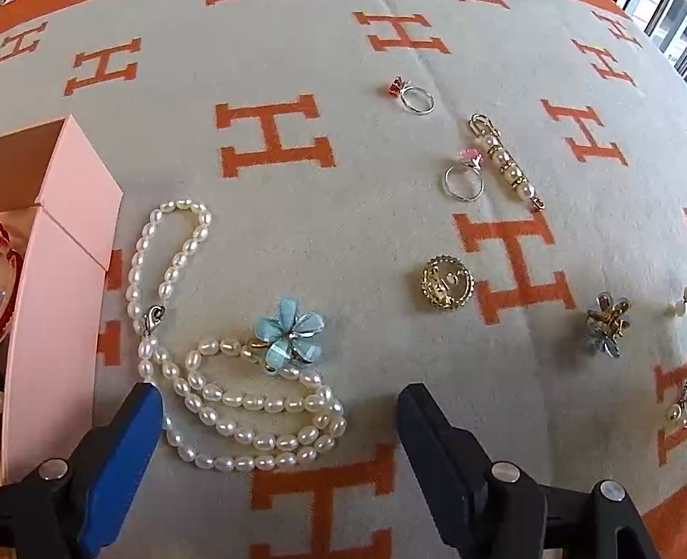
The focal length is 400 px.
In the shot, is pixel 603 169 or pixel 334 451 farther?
pixel 603 169

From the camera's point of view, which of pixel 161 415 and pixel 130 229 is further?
pixel 130 229

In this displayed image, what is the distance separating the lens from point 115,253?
13.4 centimetres

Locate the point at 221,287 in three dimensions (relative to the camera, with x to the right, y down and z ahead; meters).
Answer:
(-0.042, 0.003, 0.134)

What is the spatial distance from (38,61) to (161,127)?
13.9 centimetres

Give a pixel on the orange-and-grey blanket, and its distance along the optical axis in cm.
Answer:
[342, 236], 14.5 cm

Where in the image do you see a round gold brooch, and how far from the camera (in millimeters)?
(444, 284), 139 millimeters

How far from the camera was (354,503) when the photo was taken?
112 mm

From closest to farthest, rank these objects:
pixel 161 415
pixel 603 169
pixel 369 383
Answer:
pixel 161 415 < pixel 369 383 < pixel 603 169

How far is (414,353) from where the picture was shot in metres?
0.132

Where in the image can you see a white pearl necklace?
[250, 406]

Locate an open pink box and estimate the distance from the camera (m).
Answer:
(68, 210), 0.102 m

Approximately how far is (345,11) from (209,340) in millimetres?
205

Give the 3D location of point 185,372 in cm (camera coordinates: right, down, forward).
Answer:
(-5.1, 3.1, 12.2)

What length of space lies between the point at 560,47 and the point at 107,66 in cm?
29.8

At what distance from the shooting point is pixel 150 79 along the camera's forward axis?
171 millimetres

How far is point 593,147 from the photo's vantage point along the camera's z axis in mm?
183

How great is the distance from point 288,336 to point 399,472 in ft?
0.186

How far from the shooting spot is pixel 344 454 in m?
0.118

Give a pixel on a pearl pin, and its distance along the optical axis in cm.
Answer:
(504, 158), 16.2 cm

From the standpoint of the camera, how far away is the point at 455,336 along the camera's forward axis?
0.444ft

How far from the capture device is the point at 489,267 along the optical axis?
147mm
